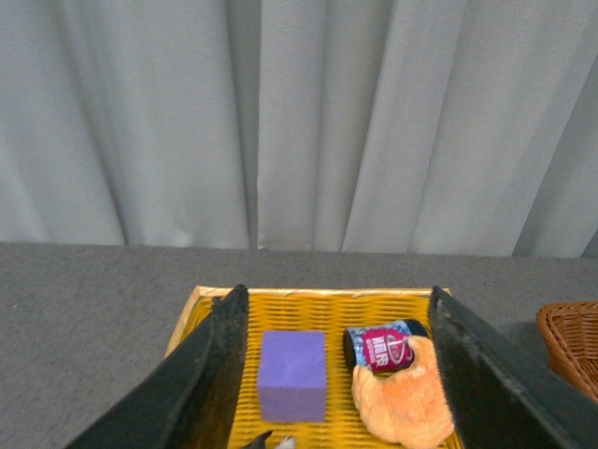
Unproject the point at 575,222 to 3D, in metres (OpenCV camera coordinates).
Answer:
(0.398, -0.012, 0.532)

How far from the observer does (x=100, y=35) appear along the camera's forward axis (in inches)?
15.84

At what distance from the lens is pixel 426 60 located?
381mm

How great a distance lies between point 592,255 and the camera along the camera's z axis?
1.861 ft

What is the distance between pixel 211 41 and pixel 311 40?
10.2 centimetres

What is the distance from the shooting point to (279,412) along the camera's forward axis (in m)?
0.325

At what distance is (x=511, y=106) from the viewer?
42.1 centimetres

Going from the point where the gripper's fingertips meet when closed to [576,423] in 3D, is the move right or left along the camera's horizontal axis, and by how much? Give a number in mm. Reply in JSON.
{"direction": "right", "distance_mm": 34}

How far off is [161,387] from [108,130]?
0.481 meters

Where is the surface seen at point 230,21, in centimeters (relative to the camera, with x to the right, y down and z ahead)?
(-7.1, -21.9, 38.8)

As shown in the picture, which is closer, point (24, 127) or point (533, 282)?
point (24, 127)

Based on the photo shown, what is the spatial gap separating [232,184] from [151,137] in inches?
4.46

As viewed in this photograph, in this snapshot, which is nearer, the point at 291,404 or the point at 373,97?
the point at 291,404

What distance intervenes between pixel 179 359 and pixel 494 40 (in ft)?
1.467

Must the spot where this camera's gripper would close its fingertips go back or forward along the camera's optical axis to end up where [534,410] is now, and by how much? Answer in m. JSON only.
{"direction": "back", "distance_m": 0.041}

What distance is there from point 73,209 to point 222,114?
254mm

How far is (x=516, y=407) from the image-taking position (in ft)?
0.212

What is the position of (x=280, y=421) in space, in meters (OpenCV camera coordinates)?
(-0.016, 0.172, 0.334)

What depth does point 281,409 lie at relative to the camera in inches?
12.64

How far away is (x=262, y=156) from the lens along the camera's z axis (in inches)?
17.11

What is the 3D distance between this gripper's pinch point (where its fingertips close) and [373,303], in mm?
315

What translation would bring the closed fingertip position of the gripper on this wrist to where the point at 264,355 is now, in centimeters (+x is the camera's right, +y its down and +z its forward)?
(-3.9, 9.0, 22.1)

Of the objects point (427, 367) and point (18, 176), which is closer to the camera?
point (427, 367)

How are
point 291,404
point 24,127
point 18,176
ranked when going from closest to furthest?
point 291,404 → point 24,127 → point 18,176

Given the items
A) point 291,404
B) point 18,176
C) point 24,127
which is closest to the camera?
point 291,404

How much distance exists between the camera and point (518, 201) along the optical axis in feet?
1.663

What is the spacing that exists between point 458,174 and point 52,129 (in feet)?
1.632
